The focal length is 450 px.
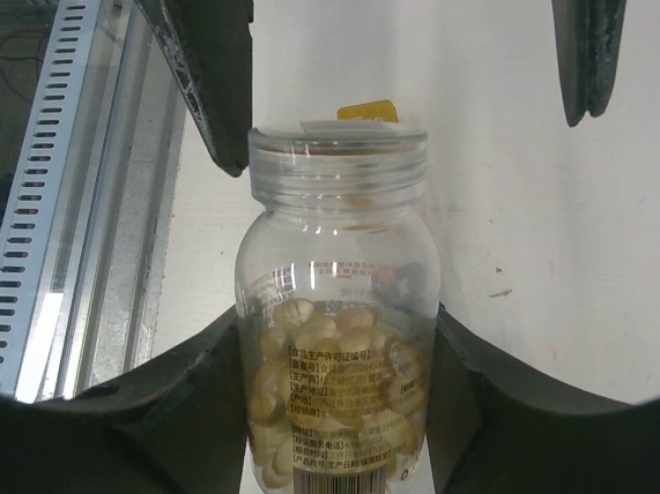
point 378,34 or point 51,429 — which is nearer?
point 51,429

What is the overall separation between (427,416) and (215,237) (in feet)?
0.765

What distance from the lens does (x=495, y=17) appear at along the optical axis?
1.183 ft

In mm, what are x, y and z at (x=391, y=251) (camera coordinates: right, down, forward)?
(13, 1, 93)

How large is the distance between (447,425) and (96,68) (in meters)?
0.400

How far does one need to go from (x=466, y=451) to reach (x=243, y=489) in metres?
0.229

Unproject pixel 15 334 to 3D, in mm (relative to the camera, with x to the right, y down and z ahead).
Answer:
(-218, 61, 313)

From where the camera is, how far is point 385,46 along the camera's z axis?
359 mm

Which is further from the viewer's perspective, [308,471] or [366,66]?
[366,66]

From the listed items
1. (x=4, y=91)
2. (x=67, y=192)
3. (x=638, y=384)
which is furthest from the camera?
(x=4, y=91)

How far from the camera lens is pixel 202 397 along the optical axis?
0.290 feet

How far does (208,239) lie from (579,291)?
0.257m

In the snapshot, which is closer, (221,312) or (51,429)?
(51,429)

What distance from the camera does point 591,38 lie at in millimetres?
93

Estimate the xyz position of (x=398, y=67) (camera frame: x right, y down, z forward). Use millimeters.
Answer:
(54, -141, 353)

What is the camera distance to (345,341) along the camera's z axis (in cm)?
9.3

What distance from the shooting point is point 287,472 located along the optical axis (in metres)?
0.108

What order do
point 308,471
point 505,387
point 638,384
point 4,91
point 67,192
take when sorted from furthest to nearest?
point 4,91 → point 67,192 → point 638,384 → point 308,471 → point 505,387

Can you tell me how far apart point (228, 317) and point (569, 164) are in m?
0.291

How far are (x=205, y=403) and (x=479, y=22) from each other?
1.227 ft

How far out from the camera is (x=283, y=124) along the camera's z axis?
34.4 cm

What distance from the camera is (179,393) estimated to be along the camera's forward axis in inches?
3.05

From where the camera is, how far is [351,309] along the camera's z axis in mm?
91
